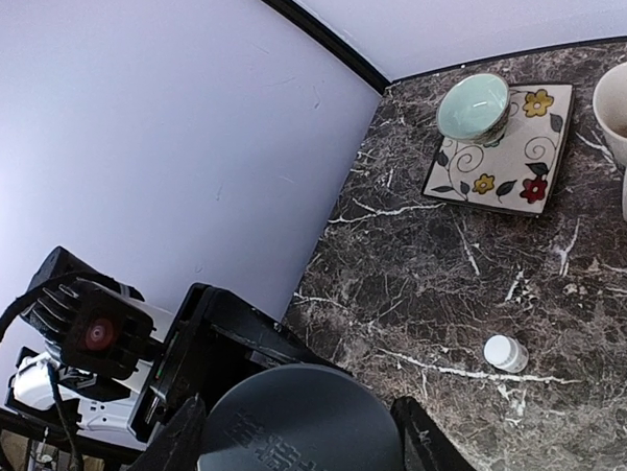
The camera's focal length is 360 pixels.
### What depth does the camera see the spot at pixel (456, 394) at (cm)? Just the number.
36.6

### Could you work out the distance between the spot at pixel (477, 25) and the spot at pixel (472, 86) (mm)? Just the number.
159

